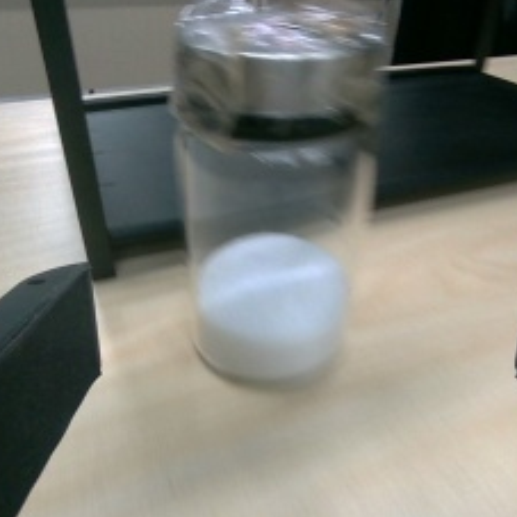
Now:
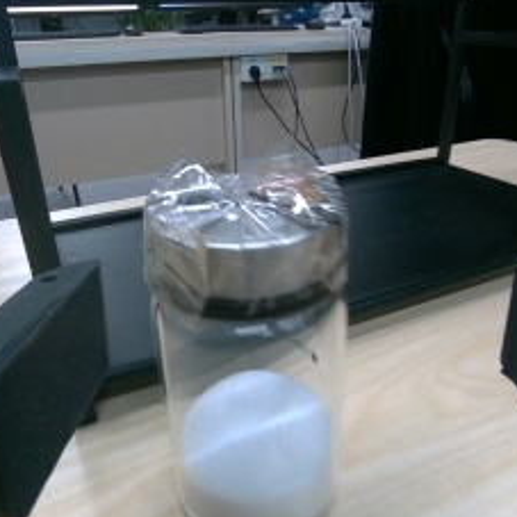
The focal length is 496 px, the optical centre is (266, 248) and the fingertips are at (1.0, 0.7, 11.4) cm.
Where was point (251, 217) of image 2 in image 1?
[286, 35]
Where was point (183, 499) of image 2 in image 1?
[197, 342]
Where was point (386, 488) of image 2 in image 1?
[391, 346]
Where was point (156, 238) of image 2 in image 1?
[187, 51]
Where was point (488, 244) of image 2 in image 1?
out of view
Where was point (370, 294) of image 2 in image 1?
[392, 181]
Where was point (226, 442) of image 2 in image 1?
[244, 289]
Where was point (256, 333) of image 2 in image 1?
[283, 161]
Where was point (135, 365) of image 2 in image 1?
[158, 225]
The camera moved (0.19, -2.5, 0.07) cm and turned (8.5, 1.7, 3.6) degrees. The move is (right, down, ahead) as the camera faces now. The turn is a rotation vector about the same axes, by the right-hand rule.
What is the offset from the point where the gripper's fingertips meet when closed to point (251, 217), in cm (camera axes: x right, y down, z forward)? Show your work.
Same point in image 1: (286, 35)
Lens distortion: small
Without the rotation = (286, 35) rotated by (-8.5, -1.7, -3.6) degrees = (260, 117)
Disparity in y = 117 - 217 = -100 px
Pixels from centre = 117 - 248 = -131 px
Depth = (focal length * move down - pixels from centre * move ahead) / disparity = (496 * (-2.5) - (-131) * 0.07) / (-100) = (-1240 - (-9.17)) / (-100) = -1230.83 / (-100) = 12.3 cm
Right of the camera = (x - centre x) * depth / focal length = (251 - 266) * 12.3 / 496 = -0.4 cm
Down from the camera = (y - centre y) * depth / focal length = (217 - 248) * 12.3 / 496 = -0.8 cm
Offset = (right, down, depth) - fingertips = (-0.4, -0.8, 12.3) - (1.0, 0.7, 11.4) = (-1.4, -1.5, 0.9) cm
Is that point where the fingertips would close? maybe
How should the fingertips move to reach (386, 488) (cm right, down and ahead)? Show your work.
Same point in image 1: (391, 346)
Lens distortion: small
Without the rotation = (391, 346) rotated by (-8.5, -1.7, -3.6) degrees = (389, 416)
Disparity in y = 416 - 488 = -72 px
Pixels from centre = 416 - 248 = 168 px
Depth = (focal length * move down - pixels from centre * move ahead) / disparity = (496 * (-2.5) - 168 * 0.07) / (-72) = (-1240 - 11.76) / (-72) = -1251.76 / (-72) = 17.4 cm
Right of the camera = (x - centre x) * depth / focal length = (386 - 266) * 17.4 / 496 = 4.2 cm
Down from the camera = (y - centre y) * depth / focal length = (488 - 248) * 17.4 / 496 = 8.4 cm
Offset = (right, down, depth) - fingertips = (4.2, 8.4, 17.4) - (1.0, 0.7, 11.4) = (3.2, 7.7, 6.0) cm
Is that point where the fingertips would close? no
